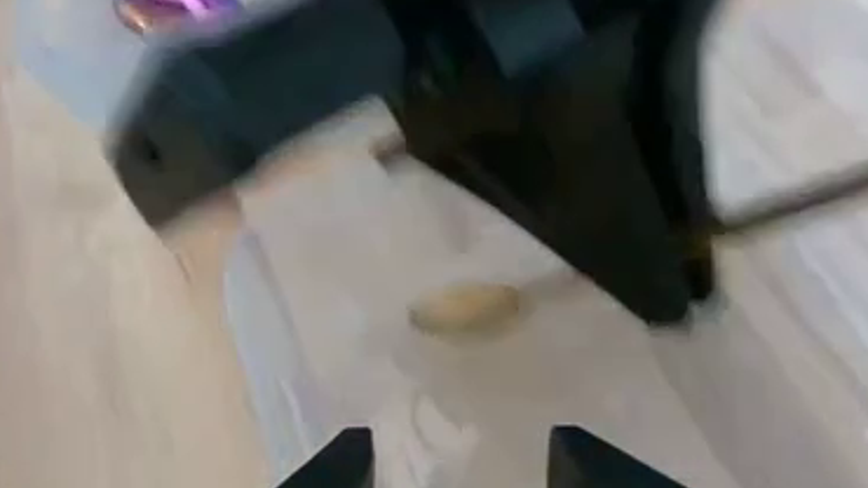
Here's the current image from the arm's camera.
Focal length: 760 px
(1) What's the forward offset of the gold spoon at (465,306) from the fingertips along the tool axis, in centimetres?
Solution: 17.6
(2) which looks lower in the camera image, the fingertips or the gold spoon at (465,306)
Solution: the fingertips
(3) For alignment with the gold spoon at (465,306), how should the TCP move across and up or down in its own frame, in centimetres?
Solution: right 1.4; down 4.0
